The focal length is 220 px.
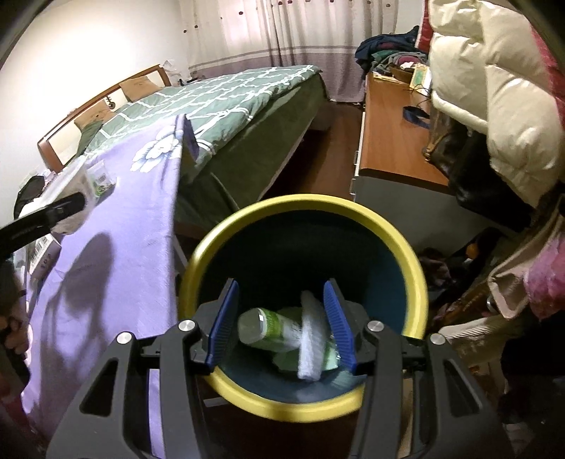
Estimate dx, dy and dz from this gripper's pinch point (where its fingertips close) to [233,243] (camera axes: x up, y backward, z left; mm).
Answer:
(22, -121, 56)

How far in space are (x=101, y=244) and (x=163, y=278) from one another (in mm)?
129

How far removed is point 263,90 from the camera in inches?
39.63

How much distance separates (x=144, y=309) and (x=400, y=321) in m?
0.220

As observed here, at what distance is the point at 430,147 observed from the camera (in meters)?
0.445

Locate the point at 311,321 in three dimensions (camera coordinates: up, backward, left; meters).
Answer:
(-0.141, -0.317, -0.050)

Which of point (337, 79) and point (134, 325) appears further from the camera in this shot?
point (337, 79)

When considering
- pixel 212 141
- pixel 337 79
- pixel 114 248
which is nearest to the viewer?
pixel 114 248

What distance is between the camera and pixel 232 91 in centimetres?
119.2

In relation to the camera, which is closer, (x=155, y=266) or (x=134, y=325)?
(x=134, y=325)

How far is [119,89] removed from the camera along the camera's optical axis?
158.4cm

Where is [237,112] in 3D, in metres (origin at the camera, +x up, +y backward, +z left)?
(0.499, -0.807, 0.180)

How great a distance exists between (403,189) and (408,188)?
14mm

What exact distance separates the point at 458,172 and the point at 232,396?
0.429 metres

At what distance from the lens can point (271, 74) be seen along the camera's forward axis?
1414 millimetres

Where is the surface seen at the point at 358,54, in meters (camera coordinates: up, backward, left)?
(1.624, -1.403, -0.719)

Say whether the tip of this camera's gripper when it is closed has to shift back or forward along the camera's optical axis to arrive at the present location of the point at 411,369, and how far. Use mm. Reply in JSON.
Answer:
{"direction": "back", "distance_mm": 70}

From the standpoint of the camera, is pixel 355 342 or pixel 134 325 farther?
pixel 134 325

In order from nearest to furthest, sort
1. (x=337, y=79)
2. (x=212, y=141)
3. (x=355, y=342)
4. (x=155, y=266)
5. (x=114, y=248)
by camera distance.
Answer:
(x=355, y=342)
(x=155, y=266)
(x=114, y=248)
(x=212, y=141)
(x=337, y=79)

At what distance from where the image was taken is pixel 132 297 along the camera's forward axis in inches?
5.42

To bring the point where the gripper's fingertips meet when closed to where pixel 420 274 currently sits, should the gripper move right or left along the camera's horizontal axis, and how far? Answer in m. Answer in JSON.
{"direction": "right", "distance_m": 0.130}

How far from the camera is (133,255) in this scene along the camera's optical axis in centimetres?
16.7

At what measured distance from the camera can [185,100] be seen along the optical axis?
138.7 cm

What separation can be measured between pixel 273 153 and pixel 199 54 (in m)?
2.845

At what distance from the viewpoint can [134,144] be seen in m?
0.350

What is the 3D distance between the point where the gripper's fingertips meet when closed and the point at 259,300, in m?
0.198

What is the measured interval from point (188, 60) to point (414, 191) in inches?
143.98
